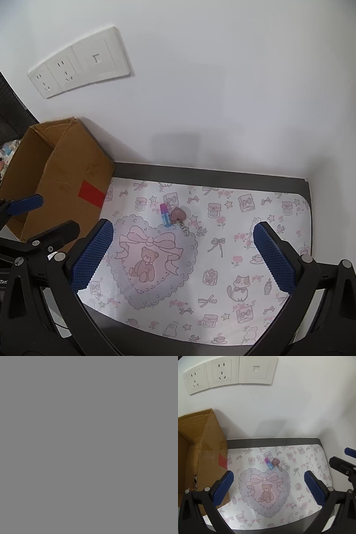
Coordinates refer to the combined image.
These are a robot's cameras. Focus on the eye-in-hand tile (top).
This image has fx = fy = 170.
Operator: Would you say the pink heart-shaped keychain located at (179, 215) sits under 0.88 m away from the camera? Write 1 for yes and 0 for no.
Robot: 1
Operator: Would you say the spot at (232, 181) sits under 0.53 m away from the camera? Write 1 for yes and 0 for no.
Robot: 1
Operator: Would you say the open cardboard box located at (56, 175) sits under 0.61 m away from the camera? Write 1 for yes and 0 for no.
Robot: 1
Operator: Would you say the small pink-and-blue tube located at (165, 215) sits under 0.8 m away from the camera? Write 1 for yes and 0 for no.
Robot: 1
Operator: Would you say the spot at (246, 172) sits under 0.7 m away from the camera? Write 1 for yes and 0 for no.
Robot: 1
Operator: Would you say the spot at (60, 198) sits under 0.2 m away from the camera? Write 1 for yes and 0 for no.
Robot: 0
